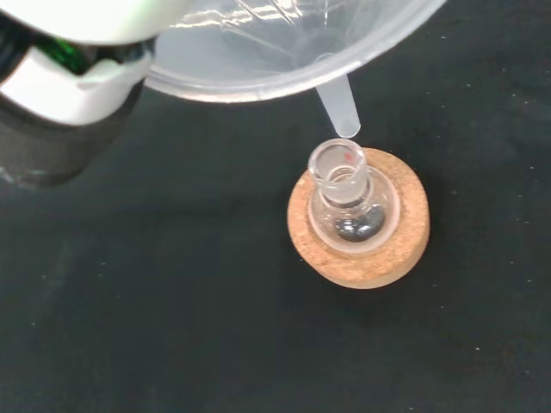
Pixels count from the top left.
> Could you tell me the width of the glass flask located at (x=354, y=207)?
47 mm
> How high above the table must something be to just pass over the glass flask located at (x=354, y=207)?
94 mm
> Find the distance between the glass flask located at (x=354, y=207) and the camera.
266 mm
